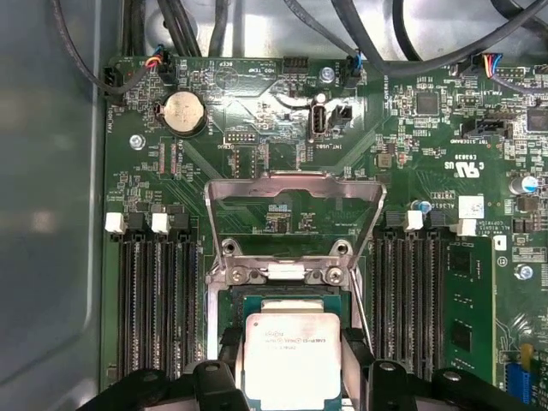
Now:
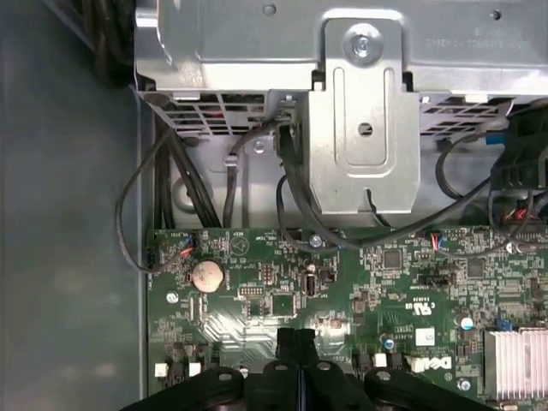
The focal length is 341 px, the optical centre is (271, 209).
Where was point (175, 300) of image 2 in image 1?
[141, 144]
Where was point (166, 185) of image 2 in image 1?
[138, 14]
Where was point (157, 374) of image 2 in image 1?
[109, 227]
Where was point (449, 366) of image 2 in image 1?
[503, 248]
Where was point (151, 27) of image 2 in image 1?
out of view
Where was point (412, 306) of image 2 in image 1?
[453, 165]
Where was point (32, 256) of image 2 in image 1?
out of view
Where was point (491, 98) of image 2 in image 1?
out of view
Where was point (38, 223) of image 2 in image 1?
out of view
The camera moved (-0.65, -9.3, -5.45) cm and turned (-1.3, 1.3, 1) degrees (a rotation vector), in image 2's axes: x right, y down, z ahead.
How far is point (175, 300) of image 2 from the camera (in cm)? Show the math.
Match in image 1: (141, 144)
Lens distortion: small
Corrected for the turn = (141, 144) rotated by (1.3, -1.3, -1) degrees = (130, 138)
Parallax in y = 138 − 300 = -162 px
Pixels from centre = 138 − 209 = -71 px
Depth = (focal length × move down − pixels from centre × move ahead) / parallax = (341 × (-9.3) − (-71) × (-5.45)) / (-162) = (-3171.3 − 386.95) / (-162) = -3558.25 / (-162) = 22.0 cm
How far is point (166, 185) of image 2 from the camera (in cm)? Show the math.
Match in image 1: (138, 14)
Lens distortion: small
Corrected for the turn = (138, 14) rotated by (1.3, -1.3, -1) degrees = (124, 4)
Parallax in y = 4 − 185 = -181 px
Pixels from centre = 4 − 209 = -205 px
Depth = (focal length × move down − pixels from centre × move ahead) / parallax = (341 × (-9.3) − (-205) × (-5.45)) / (-181) = (-3171.3 − 1117.25) / (-181) = -4288.55 / (-181) = 23.7 cm
